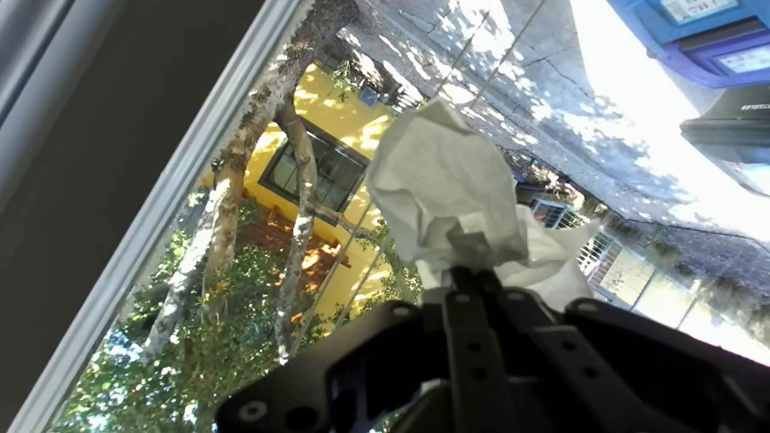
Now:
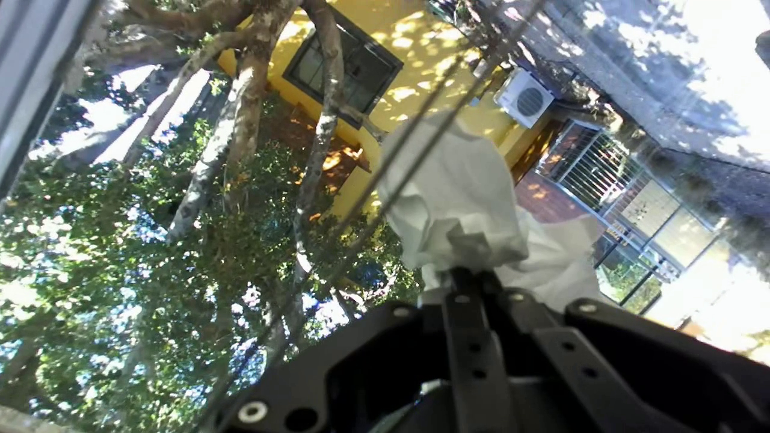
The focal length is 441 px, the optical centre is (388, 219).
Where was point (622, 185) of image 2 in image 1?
[596, 257]
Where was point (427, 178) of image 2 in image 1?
moved
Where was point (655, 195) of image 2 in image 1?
[628, 264]
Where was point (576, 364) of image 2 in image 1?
on the gripper
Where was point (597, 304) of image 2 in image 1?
on the gripper
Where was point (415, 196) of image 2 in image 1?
moved
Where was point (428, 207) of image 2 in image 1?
moved
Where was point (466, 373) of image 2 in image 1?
on the gripper
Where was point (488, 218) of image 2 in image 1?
moved
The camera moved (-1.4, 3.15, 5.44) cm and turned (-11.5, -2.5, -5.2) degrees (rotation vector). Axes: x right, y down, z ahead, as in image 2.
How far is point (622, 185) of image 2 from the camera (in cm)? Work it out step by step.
In image 1: (596, 257)
Lens distortion: small
With the camera's turn undone = (596, 257) rotated by (11.5, 2.5, 5.2) degrees = (619, 188)
Shift in x = 619 - 622 = -3 px, too small to triangulate
Estimated depth ≈ 450.8 cm
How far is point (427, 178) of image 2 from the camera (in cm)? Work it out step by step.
In image 1: it moved, so can't triangulate
Estimated depth ≈ 14.9 cm
